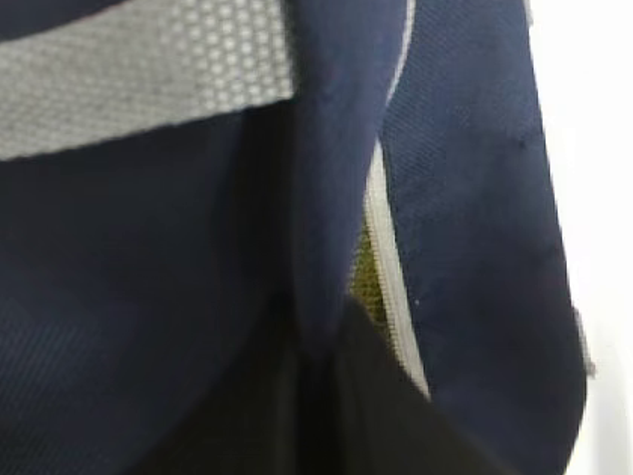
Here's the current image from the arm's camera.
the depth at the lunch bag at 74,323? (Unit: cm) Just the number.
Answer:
12.1
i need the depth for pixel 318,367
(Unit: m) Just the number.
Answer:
0.106
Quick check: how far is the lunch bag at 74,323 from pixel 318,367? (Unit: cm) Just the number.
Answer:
4.2
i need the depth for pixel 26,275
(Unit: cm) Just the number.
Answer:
11.9
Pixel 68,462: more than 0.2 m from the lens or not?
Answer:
no
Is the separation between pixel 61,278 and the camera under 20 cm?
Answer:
yes
